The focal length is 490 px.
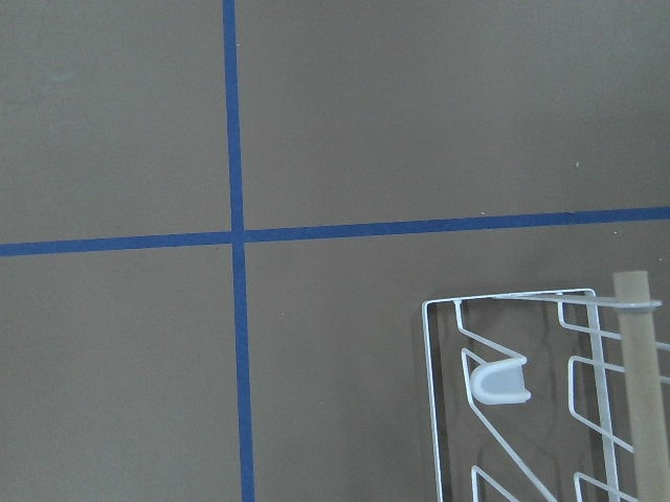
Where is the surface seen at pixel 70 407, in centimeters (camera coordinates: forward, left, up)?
(39.0, 21.3, -12.4)

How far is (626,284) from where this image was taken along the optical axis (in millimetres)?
215

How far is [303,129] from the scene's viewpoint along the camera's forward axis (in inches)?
15.91

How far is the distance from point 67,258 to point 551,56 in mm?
434

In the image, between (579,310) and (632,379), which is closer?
(632,379)

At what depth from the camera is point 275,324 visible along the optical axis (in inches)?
15.43

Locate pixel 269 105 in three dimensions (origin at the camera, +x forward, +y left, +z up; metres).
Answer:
(0.406, 0.055, 0.124)

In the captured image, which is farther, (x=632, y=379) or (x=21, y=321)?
(x=21, y=321)

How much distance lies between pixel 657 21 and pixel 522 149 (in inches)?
6.28

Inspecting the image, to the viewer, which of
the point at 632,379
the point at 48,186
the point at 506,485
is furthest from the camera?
the point at 48,186

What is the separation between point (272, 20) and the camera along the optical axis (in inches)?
16.23

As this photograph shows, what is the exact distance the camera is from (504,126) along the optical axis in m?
0.400

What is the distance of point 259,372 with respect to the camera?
0.389m

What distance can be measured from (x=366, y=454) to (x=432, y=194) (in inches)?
8.43

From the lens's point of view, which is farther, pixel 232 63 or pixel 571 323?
pixel 232 63

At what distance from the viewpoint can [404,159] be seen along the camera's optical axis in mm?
400

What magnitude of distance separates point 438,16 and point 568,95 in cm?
12.7

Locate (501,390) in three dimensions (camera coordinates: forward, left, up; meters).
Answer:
(0.227, -0.078, -0.064)

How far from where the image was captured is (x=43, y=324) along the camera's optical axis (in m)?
0.397

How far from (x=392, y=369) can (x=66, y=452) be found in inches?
10.58

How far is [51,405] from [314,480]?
0.220 meters

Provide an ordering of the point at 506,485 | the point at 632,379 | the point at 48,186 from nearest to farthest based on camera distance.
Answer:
the point at 632,379 < the point at 506,485 < the point at 48,186

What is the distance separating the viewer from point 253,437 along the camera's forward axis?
0.385 meters
